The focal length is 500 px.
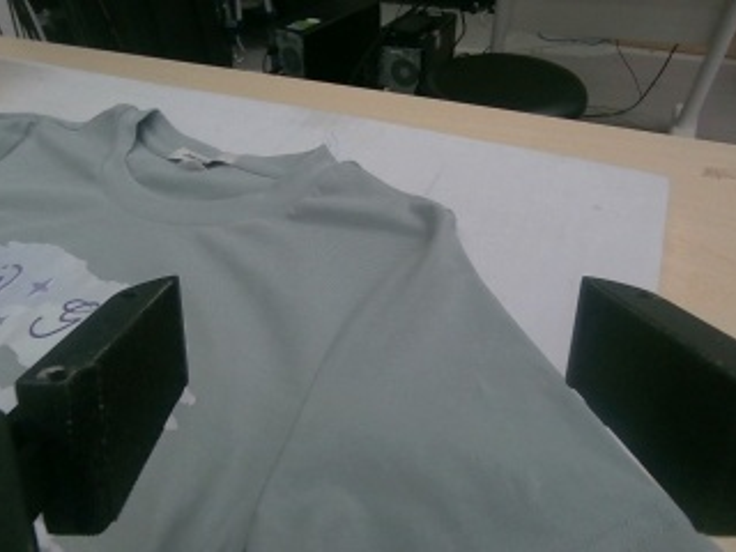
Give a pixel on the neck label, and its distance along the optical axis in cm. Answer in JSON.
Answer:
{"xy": [192, 159], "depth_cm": 33.4}

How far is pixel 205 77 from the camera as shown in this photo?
0.479m

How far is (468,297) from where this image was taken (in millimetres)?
241

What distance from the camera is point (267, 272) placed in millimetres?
257

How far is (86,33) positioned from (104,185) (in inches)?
51.43

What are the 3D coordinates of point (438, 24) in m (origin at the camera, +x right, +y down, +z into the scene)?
(0.206, -0.749, 1.498)

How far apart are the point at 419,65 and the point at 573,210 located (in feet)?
4.191

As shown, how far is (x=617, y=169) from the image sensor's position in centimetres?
31.5

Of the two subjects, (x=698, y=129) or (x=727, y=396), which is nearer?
(x=727, y=396)

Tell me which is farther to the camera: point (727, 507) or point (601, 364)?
point (601, 364)

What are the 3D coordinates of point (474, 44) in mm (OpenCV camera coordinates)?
(404, -882, 1933)

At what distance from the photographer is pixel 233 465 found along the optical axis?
0.182m

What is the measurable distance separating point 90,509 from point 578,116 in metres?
0.986

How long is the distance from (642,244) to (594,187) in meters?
0.052

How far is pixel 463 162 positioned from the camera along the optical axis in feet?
1.072

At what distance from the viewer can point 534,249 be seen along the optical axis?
26.5cm

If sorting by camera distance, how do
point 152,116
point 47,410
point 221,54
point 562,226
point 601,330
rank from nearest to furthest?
point 47,410
point 601,330
point 562,226
point 152,116
point 221,54

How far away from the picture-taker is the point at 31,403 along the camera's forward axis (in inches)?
2.35
